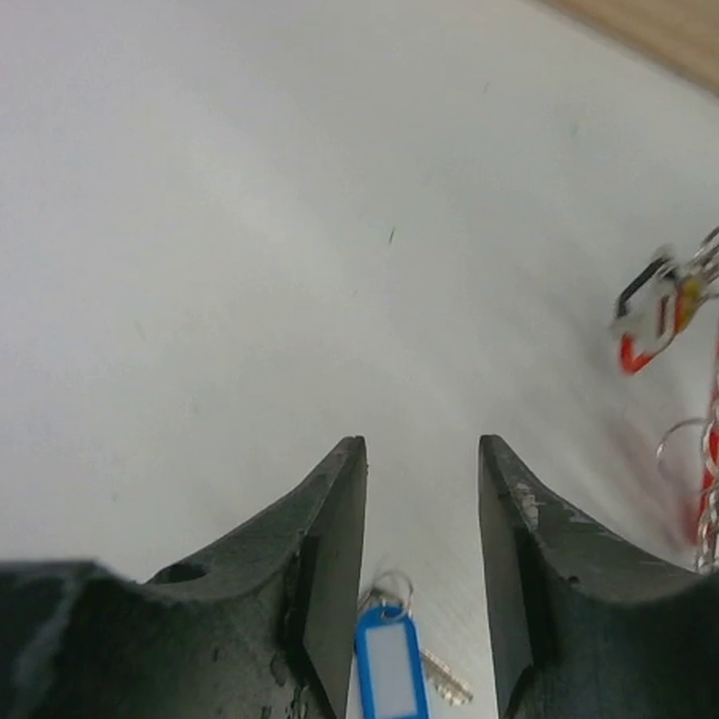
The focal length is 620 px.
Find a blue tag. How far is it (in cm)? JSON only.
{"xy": [391, 672], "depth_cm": 21.6}
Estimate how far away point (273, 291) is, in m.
0.28
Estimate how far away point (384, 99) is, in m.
0.34
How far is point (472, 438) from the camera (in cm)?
26.1
